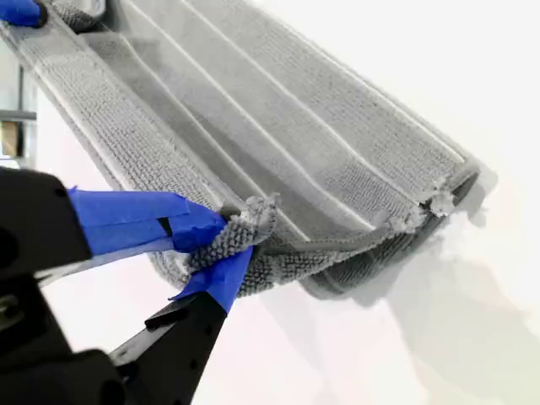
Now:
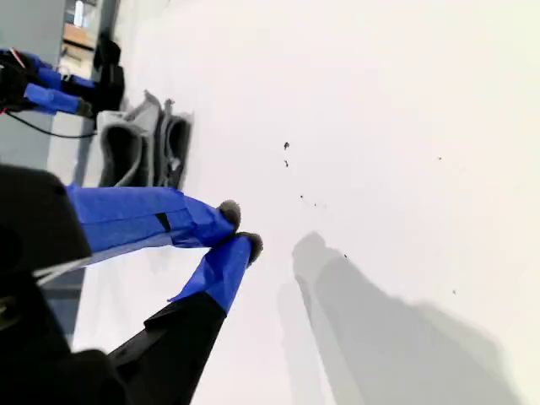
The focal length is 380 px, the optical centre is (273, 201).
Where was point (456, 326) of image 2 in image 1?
out of view
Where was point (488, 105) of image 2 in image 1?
out of view
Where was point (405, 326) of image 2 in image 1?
out of view
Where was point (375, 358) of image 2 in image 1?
out of view
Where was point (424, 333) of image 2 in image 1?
out of view
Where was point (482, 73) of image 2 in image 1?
out of view
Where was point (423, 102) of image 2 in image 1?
out of view
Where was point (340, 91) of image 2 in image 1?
out of view
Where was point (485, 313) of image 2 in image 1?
out of view
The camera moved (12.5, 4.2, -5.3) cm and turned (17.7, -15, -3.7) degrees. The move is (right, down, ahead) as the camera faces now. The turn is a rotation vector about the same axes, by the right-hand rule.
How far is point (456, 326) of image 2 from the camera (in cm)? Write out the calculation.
In image 1: out of view, so can't triangulate
Estimated depth ≈ 9.9 cm
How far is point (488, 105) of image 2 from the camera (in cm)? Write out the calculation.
In image 1: out of view, so can't triangulate
Estimated depth ≈ 9.7 cm
